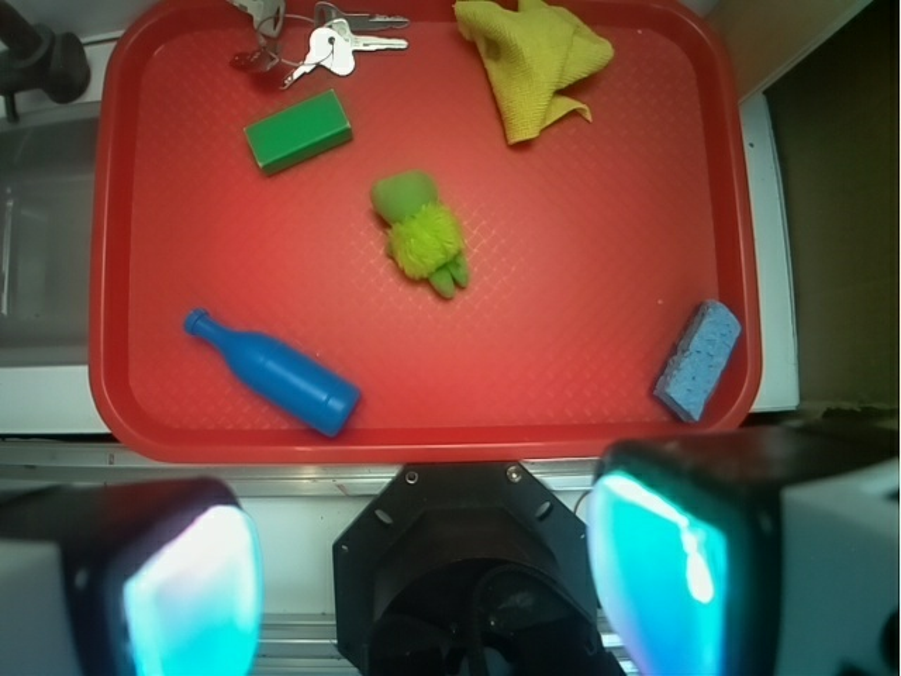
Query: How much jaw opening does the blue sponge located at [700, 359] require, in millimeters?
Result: 30 millimeters
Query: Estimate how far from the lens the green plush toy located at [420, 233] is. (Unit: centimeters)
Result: 25.8 centimeters
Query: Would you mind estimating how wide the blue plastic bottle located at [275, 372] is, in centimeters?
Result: 3.2 centimeters
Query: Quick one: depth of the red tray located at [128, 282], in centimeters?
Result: 28.4 centimeters
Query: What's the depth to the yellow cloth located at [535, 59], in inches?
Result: 10.4 inches
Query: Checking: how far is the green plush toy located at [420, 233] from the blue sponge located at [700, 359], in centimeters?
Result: 18.1 centimeters
